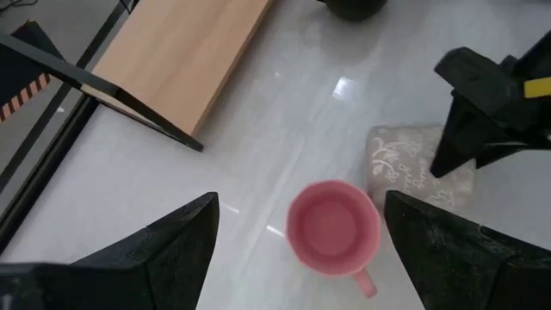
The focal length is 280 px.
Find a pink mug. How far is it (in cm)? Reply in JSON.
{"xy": [332, 227], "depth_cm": 30.9}
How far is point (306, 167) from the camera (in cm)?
37.7
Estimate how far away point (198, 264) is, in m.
0.087
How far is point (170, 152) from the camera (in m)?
0.410
